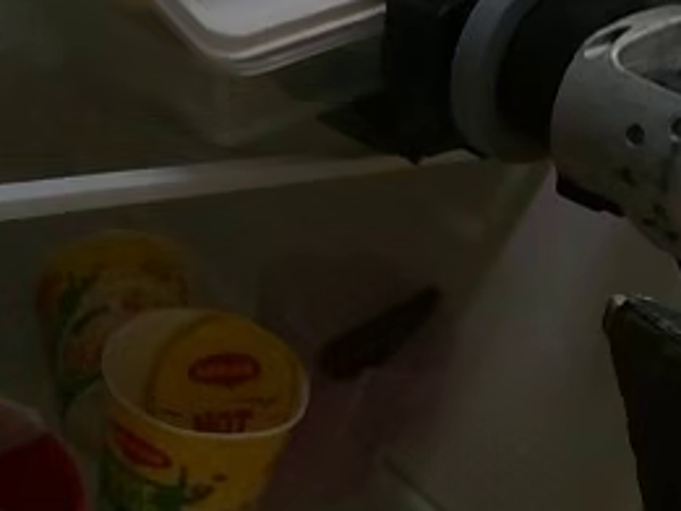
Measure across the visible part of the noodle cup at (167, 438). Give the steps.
True size ≈ 7.7 cm
Edge pixels: (94, 401), (264, 488)
Size in the image = sqrt((264 - 94)^2 + (488 - 401)^2) = 191 px
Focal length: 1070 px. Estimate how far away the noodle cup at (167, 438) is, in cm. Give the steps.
Depth = focal length * true size / size in the image = 1070 * 7.7 / 191 = 43.1 cm
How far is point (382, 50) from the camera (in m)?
0.351
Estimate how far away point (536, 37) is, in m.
0.299
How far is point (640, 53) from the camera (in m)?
0.276
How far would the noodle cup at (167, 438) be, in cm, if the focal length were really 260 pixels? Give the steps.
Depth = focal length * true size / size in the image = 260 * 7.7 / 191 = 10.5 cm
